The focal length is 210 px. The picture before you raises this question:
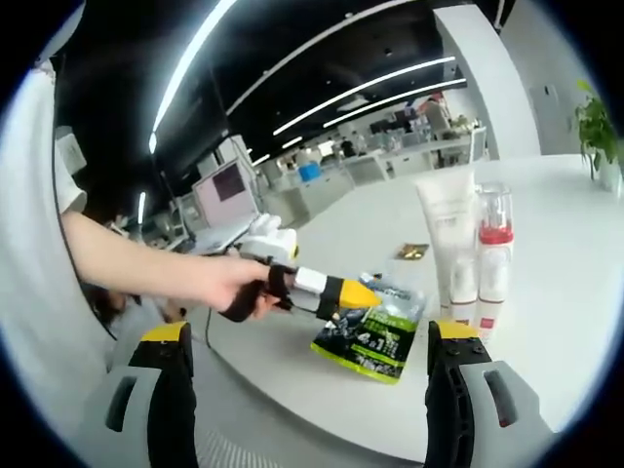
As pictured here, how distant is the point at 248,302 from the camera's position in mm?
240

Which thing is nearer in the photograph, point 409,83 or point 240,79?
point 240,79

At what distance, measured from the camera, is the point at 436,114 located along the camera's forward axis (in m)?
2.899

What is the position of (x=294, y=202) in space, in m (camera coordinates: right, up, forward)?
(-0.249, 0.578, 3.659)

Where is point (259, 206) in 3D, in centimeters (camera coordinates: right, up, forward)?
(-18.8, 10.9, 77.3)

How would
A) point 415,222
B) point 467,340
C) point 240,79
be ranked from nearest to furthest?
point 467,340
point 415,222
point 240,79

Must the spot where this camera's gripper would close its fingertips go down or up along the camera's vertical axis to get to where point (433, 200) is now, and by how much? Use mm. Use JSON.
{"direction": "up", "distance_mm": 87}

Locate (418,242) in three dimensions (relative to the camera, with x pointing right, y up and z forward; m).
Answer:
(0.246, -0.017, 0.417)

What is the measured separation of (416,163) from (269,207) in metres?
2.665

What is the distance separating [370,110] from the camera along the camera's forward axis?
413.4cm

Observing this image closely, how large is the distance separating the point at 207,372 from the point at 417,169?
2548 mm

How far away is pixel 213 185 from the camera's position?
2.662 feet

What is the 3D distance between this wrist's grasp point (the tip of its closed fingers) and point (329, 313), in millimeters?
122

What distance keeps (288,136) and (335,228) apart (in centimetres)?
475.3

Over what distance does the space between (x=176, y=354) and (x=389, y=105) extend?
5.317 metres

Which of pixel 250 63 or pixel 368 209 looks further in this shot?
pixel 250 63

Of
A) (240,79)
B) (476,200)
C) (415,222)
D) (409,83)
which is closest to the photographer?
(476,200)

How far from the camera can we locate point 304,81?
3.178 m

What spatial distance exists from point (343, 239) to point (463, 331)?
539 mm

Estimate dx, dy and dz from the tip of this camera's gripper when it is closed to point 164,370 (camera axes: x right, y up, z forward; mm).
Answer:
(-68, 2, -75)

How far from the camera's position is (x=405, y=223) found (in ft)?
1.741

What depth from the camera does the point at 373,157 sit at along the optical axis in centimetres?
187.3

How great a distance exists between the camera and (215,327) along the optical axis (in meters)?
0.418

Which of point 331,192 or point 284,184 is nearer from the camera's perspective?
point 331,192

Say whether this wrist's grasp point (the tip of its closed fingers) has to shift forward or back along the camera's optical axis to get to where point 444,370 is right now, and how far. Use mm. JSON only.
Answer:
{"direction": "back", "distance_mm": 73}

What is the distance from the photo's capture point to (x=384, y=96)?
12.513ft

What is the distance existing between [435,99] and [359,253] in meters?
5.219
